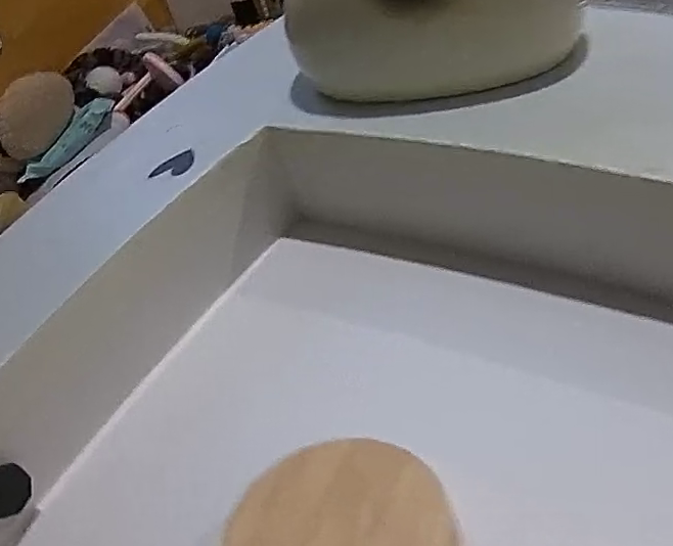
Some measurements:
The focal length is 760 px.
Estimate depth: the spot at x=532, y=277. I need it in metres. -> I'd estimate 0.284 metres.
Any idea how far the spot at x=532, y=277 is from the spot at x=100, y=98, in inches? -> Straight line: 33.7 inches.
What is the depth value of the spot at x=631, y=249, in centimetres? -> About 25.3 centimetres.
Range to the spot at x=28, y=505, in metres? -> Estimated at 0.265 metres.
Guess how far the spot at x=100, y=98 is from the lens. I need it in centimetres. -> Its depth is about 100.0 centimetres.
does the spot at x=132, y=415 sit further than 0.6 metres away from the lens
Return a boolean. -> false
